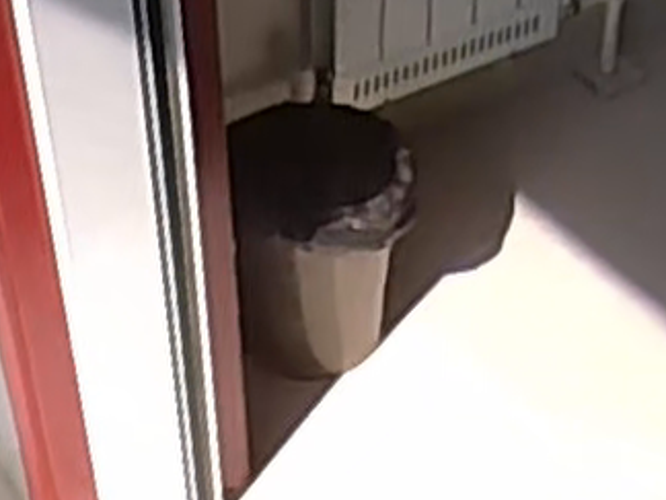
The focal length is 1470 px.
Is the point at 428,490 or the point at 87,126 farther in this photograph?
the point at 428,490

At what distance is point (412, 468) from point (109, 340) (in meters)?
0.53

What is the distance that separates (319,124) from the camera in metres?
1.85

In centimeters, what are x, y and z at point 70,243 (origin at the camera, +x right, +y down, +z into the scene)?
(-24.3, -0.6, 136.0)

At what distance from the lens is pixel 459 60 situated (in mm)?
2179

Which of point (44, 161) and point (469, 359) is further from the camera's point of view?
point (469, 359)

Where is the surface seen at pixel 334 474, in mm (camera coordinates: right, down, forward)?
(1, 277, 1805)

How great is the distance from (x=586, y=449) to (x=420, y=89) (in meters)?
0.59

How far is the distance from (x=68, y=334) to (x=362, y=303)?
54.8cm

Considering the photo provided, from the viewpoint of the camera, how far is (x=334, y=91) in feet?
6.80

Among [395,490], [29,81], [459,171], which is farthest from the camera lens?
[459,171]

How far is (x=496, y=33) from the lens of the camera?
220.7 centimetres

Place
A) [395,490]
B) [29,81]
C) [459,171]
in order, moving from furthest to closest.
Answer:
1. [459,171]
2. [395,490]
3. [29,81]

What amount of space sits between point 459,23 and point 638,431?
641mm

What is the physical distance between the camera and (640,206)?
8.777 ft

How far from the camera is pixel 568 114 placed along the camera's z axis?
2.42 metres

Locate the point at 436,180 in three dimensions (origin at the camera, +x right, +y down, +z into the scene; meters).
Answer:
(0.158, -0.106, 2.262)

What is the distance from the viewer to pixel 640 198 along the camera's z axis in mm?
2670

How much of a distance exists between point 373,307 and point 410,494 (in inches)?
10.11

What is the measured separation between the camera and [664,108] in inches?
103.61

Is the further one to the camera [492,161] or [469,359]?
[492,161]

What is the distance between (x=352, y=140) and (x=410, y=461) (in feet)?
1.34

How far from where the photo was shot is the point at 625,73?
2.63m
